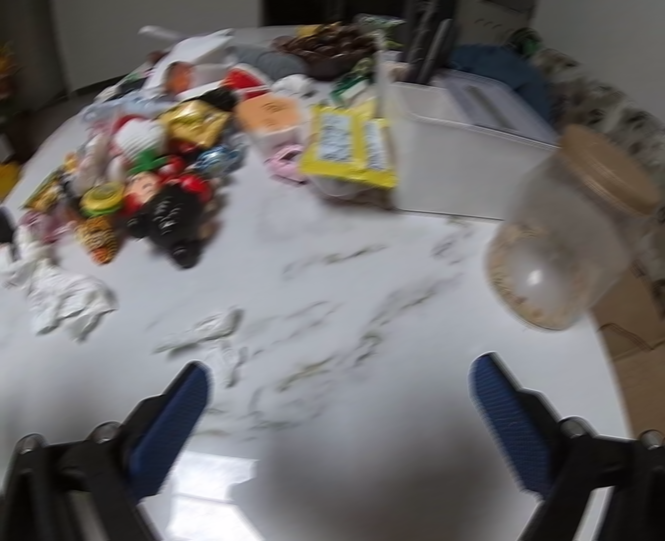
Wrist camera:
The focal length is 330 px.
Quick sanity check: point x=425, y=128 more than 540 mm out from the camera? No
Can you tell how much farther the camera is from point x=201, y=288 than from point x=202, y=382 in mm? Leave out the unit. 142
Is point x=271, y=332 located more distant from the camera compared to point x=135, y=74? No
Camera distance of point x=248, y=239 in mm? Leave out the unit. 278
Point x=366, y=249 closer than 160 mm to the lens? No
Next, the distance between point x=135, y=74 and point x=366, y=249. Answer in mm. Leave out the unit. 734
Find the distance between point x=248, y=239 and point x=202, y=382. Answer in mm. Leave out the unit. 191
